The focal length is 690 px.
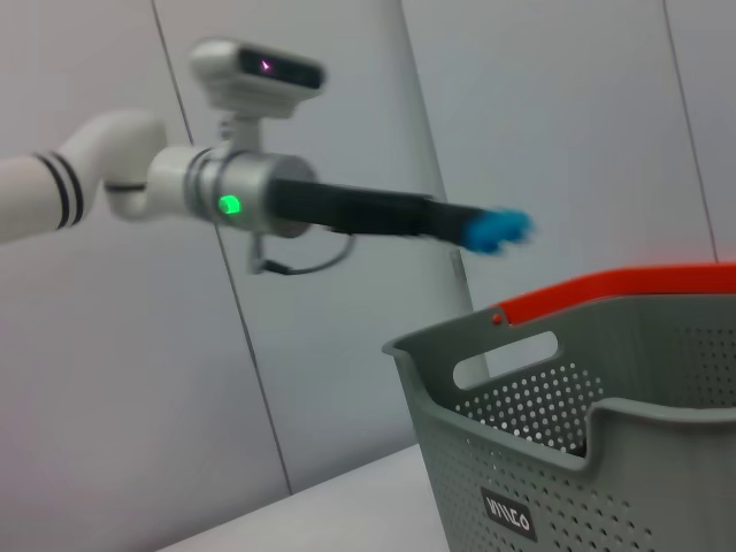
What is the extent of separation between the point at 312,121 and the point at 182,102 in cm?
15.5

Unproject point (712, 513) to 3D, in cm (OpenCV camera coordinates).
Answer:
(13.9, 9.6, 28.9)

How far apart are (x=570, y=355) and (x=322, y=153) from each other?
40.5 cm

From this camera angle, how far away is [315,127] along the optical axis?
86.7cm

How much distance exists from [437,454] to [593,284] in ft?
0.782

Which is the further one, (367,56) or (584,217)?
(367,56)

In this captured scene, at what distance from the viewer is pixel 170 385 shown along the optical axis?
0.818 m

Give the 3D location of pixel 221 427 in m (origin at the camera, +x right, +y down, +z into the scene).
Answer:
(-0.185, 0.178, 0.842)

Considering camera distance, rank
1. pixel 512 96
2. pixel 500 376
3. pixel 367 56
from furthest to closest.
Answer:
pixel 367 56, pixel 512 96, pixel 500 376

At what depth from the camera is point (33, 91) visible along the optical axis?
756 mm

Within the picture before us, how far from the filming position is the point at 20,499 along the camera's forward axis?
75.7 centimetres

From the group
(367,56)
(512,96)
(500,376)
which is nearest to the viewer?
(500,376)

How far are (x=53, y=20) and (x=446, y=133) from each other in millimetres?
461

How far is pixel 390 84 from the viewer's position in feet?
2.938

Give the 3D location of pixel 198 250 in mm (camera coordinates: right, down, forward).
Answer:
(-209, -35, 826)

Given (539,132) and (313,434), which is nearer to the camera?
(539,132)

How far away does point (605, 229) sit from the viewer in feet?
2.213

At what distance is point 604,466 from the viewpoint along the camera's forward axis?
33.3 cm

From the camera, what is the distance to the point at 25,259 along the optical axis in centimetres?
76.0

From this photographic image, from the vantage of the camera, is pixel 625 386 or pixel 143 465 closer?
pixel 625 386

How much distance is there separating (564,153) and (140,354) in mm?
516

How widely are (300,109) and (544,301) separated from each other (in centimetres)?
39.9

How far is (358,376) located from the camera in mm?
904
